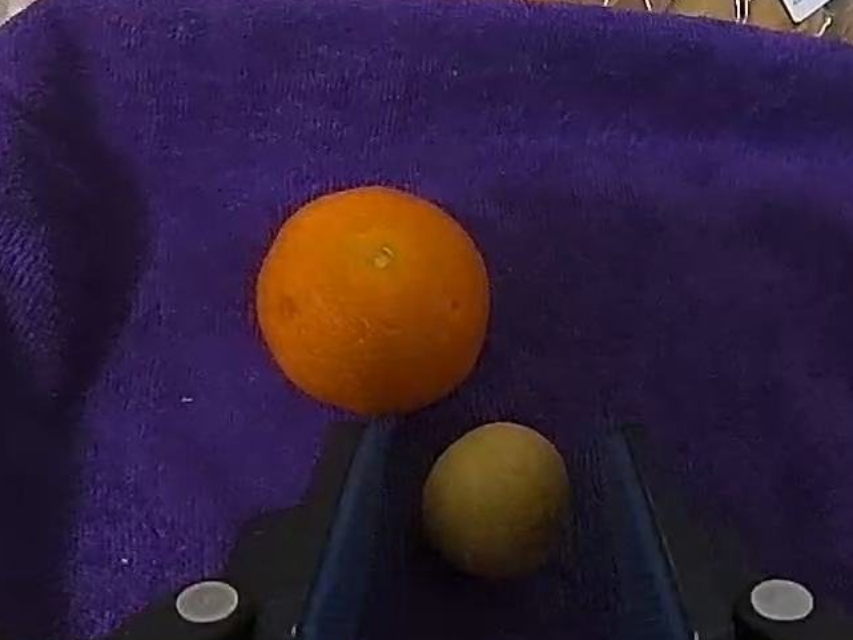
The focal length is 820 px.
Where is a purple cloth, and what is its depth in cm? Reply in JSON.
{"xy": [835, 266], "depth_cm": 18.7}
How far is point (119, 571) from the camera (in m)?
0.119
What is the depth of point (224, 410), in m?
0.140
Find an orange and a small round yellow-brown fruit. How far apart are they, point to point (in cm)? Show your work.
Orange: pixel (369, 290), depth ≈ 12.9 cm
Small round yellow-brown fruit: pixel (494, 488), depth ≈ 12.1 cm
Difference across the image ≈ 3.6 cm
Depth difference = 12.9 − 12.1 = 0.8 cm
Straight-line distance = √(difference across the image² + depth difference²) = √(3.6² + 0.8²) = 3.7 cm
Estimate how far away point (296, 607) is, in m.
0.077
